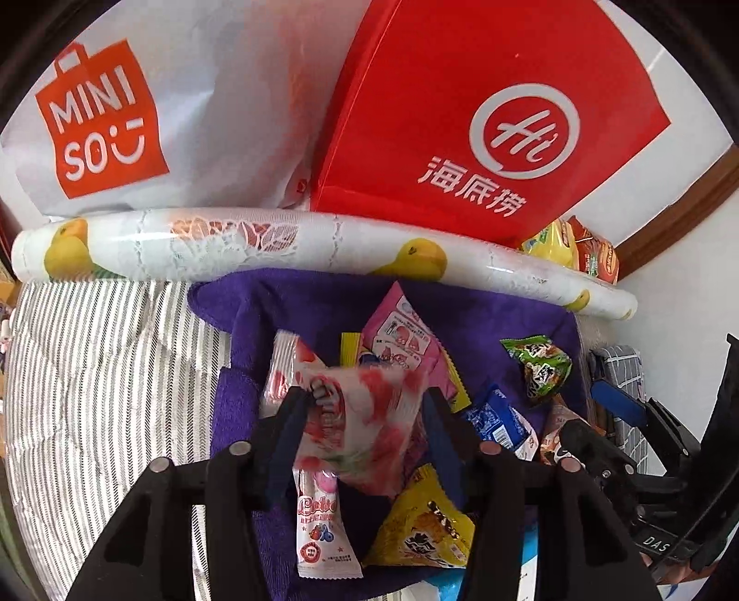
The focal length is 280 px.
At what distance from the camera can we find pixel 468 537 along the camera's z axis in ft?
0.337

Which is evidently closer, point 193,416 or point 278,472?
point 278,472

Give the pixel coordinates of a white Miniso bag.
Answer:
(138, 115)

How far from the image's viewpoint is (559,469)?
6.0 cm

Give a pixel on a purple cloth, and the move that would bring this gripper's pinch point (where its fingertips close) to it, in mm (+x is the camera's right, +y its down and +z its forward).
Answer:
(295, 304), offset (-43, -45, 47)

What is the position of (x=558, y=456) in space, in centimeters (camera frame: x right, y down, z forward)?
(18.1, 12.7, 19.6)

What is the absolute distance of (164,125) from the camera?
8.6 cm

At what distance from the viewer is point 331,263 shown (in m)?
0.170

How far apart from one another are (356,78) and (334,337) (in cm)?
16.3

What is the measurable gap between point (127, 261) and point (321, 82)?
0.199 metres

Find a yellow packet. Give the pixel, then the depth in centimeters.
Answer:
(425, 527), 11.3 centimeters

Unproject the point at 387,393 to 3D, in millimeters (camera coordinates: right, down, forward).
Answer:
(11, 33, 127)

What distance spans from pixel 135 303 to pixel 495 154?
0.908 ft

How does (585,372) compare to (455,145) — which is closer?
(455,145)

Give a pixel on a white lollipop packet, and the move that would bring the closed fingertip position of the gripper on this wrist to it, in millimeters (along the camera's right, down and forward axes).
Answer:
(319, 522), offset (-24, 75, -5)

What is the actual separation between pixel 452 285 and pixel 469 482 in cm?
16.7

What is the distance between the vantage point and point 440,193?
19.7 centimetres

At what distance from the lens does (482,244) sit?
8.11 inches

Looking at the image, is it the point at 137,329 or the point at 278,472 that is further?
the point at 137,329

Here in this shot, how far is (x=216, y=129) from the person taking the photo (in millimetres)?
104

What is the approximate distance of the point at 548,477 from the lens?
0.206ft
